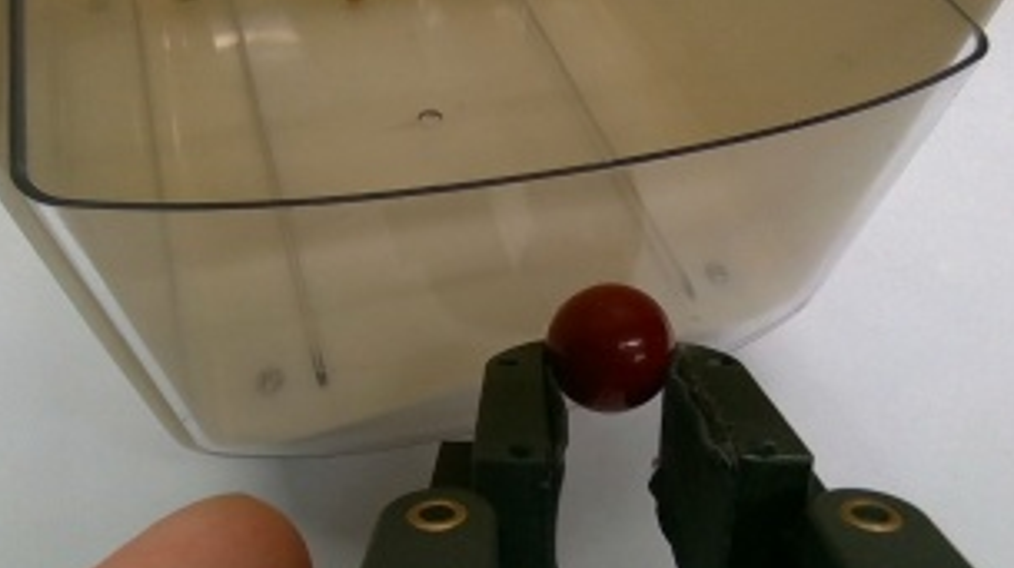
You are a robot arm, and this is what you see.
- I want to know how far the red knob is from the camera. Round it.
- 10cm
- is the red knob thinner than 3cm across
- yes
